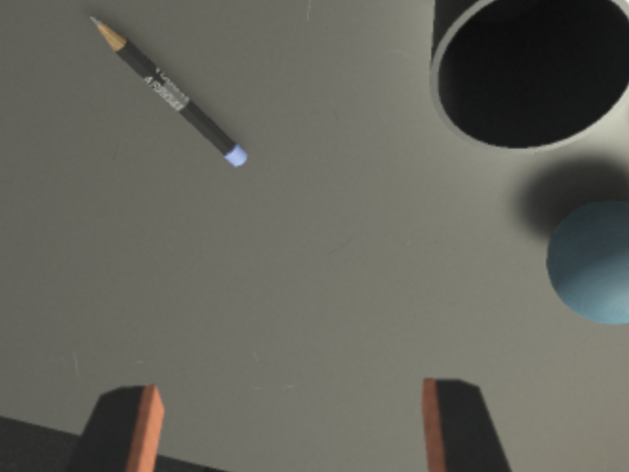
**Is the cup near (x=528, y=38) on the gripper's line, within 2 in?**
No

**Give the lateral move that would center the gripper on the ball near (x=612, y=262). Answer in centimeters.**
15.9 right

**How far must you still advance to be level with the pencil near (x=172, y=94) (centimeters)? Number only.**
25.2

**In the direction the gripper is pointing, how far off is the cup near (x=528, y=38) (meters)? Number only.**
0.241

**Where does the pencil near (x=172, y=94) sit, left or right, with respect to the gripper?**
left

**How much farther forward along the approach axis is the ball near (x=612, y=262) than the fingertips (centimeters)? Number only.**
20.7

